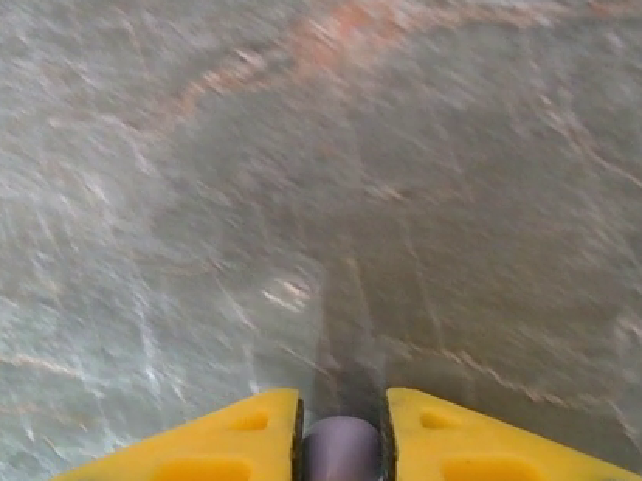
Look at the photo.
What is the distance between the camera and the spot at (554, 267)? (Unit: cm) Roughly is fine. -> 8
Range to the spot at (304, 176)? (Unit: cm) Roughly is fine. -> 8
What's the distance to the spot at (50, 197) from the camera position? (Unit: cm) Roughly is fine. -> 11
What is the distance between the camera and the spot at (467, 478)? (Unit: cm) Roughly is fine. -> 7
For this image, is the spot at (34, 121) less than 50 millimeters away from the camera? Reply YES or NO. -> NO
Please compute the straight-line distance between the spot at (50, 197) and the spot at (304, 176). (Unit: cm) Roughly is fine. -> 5
